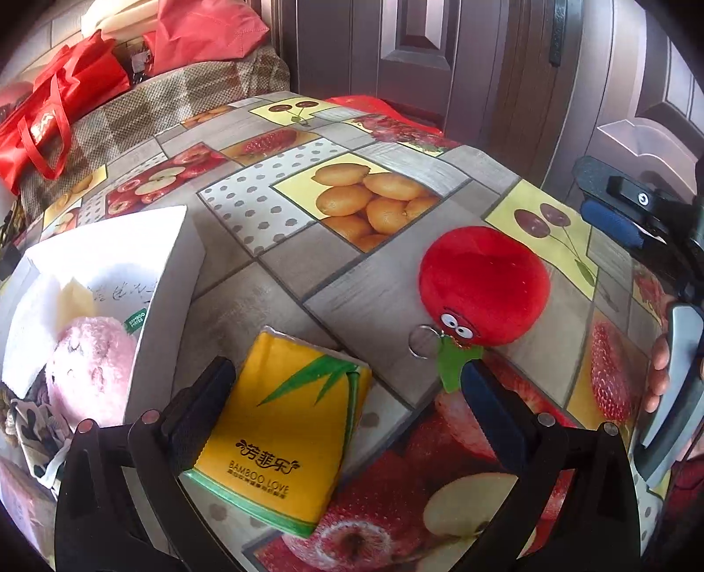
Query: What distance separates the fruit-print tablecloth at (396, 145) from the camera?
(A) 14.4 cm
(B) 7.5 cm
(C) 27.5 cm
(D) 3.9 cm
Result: C
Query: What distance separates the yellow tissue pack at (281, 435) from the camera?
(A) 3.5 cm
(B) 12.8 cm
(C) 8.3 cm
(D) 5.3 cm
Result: C
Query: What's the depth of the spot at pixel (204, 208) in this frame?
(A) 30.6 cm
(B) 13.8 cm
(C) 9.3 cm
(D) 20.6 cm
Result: D
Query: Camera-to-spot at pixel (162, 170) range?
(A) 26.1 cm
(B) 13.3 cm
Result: A
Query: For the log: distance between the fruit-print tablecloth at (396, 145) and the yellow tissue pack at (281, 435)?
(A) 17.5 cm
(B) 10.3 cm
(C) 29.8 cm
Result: C
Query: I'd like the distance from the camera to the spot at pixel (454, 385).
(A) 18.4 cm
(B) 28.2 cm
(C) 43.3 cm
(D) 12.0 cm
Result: D
